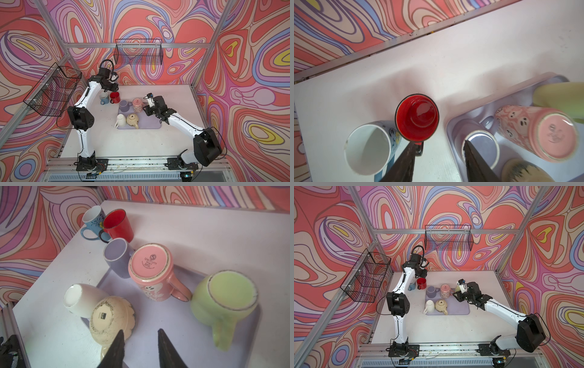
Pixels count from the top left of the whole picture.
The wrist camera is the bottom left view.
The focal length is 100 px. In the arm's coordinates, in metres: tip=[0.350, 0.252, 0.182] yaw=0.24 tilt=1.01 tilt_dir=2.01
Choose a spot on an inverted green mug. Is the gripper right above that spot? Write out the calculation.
Inverted green mug: at (225, 296)
Going straight down, the gripper lands at: (160, 336)
Error right in the picture ~ 0.107 m
Error up in the picture ~ 0.043 m
Picture right, in the arm's axes = (cos(yaw), sin(yaw)) = (cos(0.24), sin(0.24)) = (0.971, 0.238)
Picture up, in the arm's axes = (-sin(yaw), cos(yaw)) = (-0.238, 0.971)
Move = error right * picture right + error up * picture up = 0.107 * (0.971, 0.238) + 0.043 * (-0.238, 0.971) = (0.094, 0.067) m
New position = tip + move = (0.350, 0.252) + (0.094, 0.067) = (0.444, 0.319) m
Length of the move = sqrt(0.094**2 + 0.067**2) = 0.115 m
Lined up (within 0.02 m)? 0.115 >= 0.02, so no
